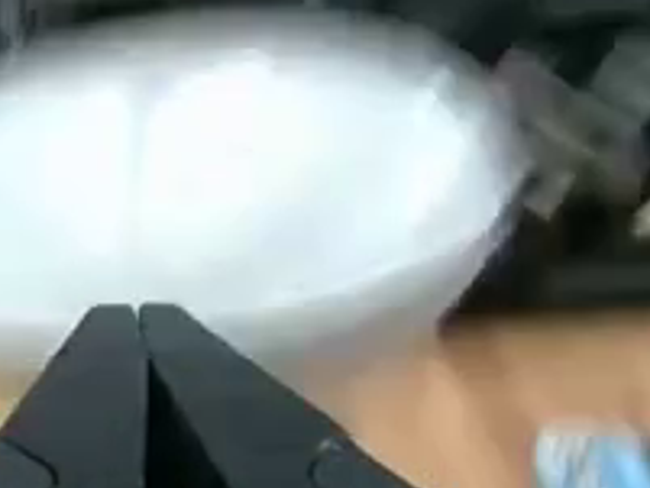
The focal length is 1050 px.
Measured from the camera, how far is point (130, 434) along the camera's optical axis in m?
0.075

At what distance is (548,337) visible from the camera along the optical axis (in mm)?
686

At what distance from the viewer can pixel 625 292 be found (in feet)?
2.321

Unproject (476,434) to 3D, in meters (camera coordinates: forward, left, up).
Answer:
(0.602, -0.075, -0.101)

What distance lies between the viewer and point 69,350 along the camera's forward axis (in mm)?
90

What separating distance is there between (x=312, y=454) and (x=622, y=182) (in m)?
0.236

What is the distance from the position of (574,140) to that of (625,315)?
0.438m

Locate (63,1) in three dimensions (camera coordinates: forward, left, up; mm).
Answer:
(277, 71, 66)

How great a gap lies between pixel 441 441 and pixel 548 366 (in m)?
0.094

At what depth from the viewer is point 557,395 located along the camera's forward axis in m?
0.635

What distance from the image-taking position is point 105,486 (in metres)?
0.067

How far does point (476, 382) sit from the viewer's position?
0.645 metres

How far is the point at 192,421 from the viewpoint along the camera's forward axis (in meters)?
0.079

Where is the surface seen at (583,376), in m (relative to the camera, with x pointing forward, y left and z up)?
(0.652, -0.139, -0.073)

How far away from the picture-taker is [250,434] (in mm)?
77
